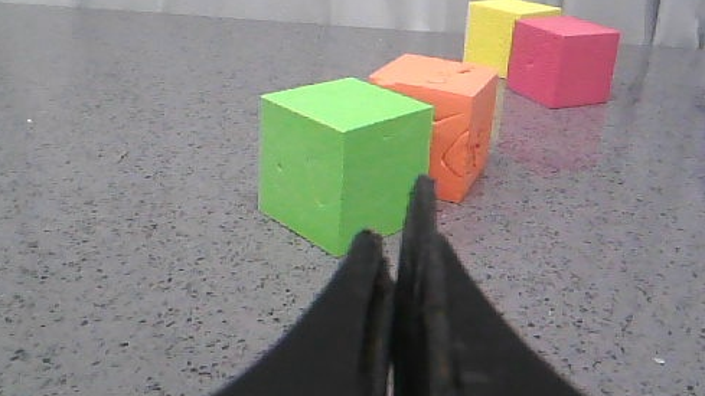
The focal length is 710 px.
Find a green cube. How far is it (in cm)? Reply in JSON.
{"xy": [343, 143], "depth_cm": 30.3}
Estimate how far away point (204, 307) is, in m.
0.280
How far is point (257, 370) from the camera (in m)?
0.076
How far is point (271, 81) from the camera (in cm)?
57.1
